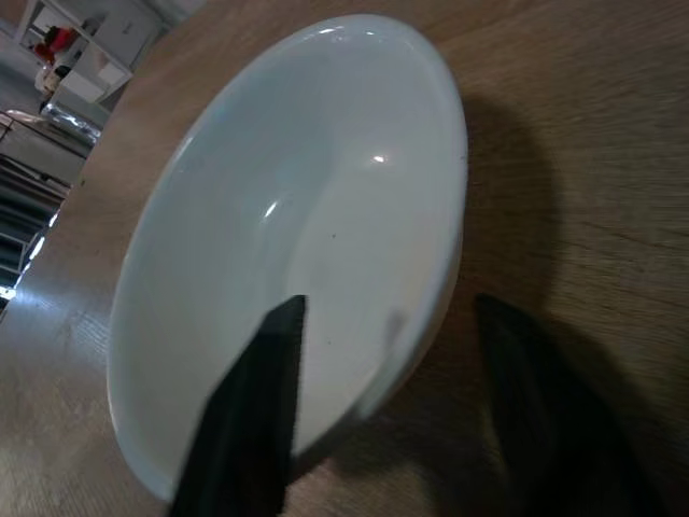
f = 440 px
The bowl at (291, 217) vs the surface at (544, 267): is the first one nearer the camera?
No

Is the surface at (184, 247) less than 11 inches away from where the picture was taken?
Yes

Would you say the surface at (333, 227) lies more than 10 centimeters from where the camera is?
Yes

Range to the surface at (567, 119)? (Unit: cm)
It's 14.0 centimeters away.

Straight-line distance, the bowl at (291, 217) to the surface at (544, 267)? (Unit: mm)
Around 113 millimeters, point to point.

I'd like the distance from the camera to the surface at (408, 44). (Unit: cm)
I'd say 12.6 centimeters.

